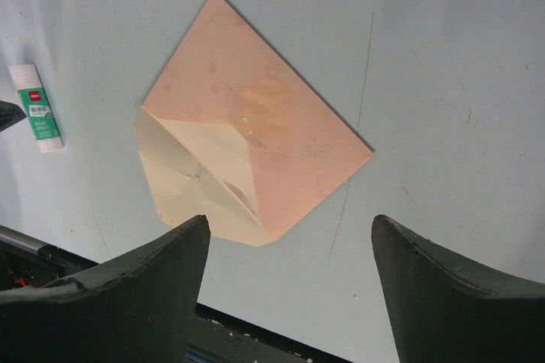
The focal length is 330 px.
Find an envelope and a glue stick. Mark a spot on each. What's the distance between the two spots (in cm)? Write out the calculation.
Envelope: at (250, 150), depth ≈ 25.6 cm
Glue stick: at (23, 72), depth ≈ 30.1 cm
Offset in the image plane ≈ 23.2 cm
Depth offset = 30.1 - 25.6 = 4.5 cm
Total distance = √(offset in the image plane² + depth offset²) = √(23.2² + 4.5²) = 23.6 cm
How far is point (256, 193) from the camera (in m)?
0.267
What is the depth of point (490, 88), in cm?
19.1
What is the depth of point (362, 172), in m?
0.234
